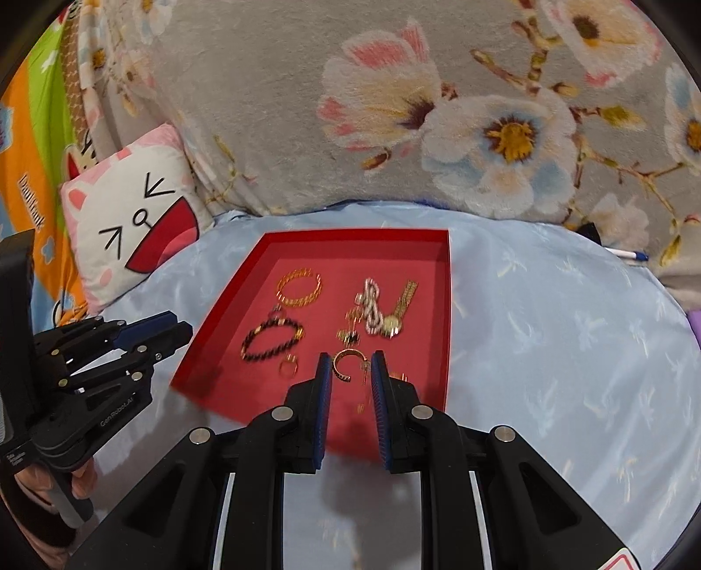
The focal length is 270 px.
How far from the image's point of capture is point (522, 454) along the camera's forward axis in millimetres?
55

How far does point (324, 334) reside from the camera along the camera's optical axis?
281 millimetres

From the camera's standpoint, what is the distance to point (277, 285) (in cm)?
34.6

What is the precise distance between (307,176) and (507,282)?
0.353 meters

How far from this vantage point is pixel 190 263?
436mm

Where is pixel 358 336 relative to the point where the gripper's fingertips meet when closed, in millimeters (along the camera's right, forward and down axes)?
(5, 141, 5)

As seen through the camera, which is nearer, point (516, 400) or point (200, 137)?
point (516, 400)

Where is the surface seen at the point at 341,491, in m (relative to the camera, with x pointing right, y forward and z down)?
(-0.009, 0.171, 0.152)

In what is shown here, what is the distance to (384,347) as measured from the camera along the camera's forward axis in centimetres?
25.8

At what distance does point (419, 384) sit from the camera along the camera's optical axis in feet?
0.736

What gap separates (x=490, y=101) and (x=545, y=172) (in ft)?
0.397

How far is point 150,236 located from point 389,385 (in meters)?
0.548

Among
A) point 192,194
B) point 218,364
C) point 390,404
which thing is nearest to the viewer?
point 390,404

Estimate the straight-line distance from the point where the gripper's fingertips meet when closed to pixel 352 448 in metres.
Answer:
0.112

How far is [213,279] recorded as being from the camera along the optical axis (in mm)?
394

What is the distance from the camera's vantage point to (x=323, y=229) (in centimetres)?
33.0

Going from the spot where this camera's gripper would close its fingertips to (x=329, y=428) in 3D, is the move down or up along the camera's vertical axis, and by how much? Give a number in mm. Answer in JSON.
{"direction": "down", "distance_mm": 78}

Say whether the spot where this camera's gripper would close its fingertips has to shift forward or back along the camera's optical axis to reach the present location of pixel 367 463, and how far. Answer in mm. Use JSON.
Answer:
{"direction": "forward", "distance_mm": 56}

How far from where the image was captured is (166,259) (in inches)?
18.00

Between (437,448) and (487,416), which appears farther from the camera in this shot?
(487,416)

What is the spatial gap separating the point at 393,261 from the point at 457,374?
16.3 centimetres

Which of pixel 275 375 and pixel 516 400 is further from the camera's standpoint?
pixel 275 375

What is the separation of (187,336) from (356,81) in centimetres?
33.7

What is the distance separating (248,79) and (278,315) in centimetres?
35.6

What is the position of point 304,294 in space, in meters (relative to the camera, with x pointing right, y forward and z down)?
(-0.058, 0.325, 0.000)

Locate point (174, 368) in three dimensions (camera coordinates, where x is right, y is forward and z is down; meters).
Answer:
(-0.224, 0.281, 0.093)

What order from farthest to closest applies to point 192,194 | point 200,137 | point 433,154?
1. point 192,194
2. point 200,137
3. point 433,154
